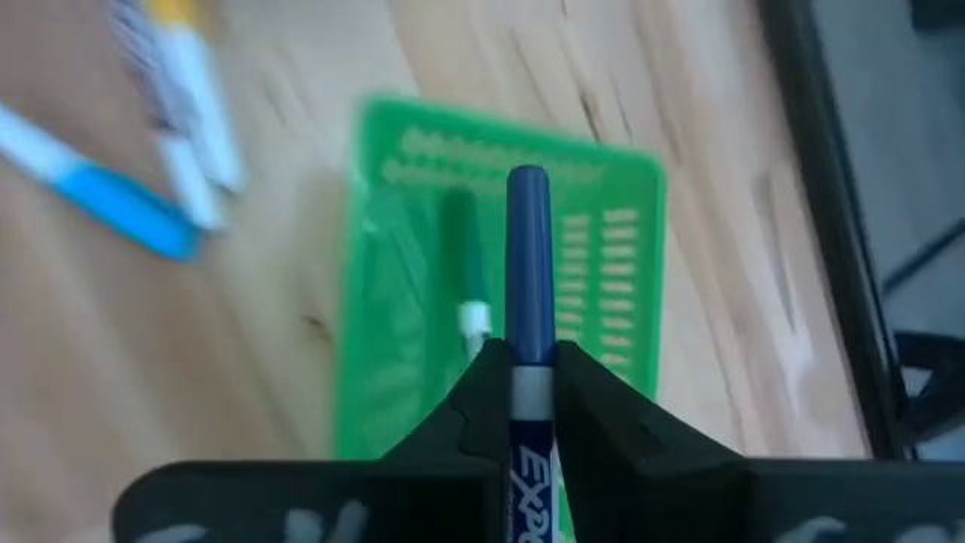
The left-right offset of the blue-capped marker at (526, 272) with respect to the end effector is 0.2 centimeters left.
In the wrist camera frame, the gripper points at the blue-capped marker at (526, 272) by going up.
